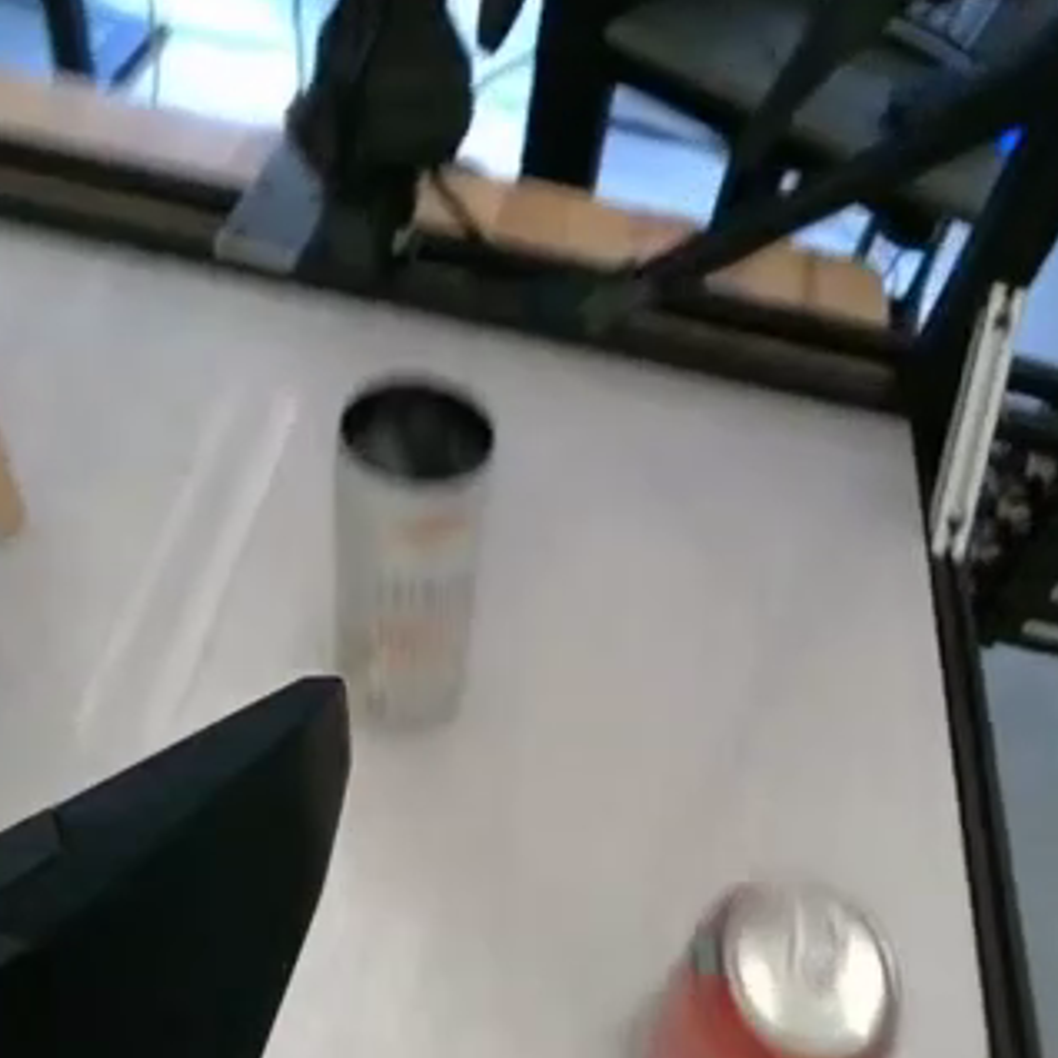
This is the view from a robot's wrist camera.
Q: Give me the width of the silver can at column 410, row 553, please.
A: ~5 cm
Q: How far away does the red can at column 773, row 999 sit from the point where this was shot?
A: ~30 cm
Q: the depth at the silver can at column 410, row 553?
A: ~39 cm
